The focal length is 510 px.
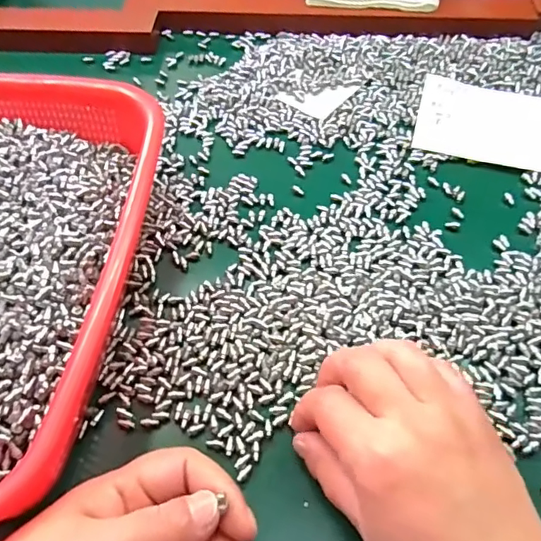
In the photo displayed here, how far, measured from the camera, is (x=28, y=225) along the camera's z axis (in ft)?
1.05

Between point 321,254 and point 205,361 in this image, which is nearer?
point 205,361

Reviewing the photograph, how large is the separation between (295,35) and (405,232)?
0.25 metres

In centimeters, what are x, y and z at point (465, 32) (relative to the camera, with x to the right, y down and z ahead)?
(18.8, -23.1, 49.2)

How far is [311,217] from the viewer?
0.38 m

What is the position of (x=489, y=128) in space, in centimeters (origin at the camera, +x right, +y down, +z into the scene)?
(18.0, -11.8, 42.5)

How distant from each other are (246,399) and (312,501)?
0.203ft

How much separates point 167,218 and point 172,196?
0.02m

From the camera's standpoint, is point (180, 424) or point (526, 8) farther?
point (526, 8)

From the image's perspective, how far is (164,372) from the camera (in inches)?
12.09

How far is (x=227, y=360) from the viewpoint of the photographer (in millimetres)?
312

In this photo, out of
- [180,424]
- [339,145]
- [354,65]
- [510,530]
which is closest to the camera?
[510,530]

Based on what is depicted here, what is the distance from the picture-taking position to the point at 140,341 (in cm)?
31.7

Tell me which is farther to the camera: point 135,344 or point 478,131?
point 478,131

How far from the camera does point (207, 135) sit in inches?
16.71

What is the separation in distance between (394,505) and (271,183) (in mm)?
244

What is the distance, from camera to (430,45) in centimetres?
47.5

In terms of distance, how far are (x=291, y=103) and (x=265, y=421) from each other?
275mm

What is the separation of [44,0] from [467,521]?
64.4 centimetres

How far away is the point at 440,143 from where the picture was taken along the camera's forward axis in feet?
1.36

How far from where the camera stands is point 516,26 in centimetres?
48.8

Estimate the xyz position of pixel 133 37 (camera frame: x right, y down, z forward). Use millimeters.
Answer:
(-139, -236, 499)

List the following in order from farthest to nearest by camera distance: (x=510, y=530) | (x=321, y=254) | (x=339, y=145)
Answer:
(x=339, y=145) > (x=321, y=254) > (x=510, y=530)
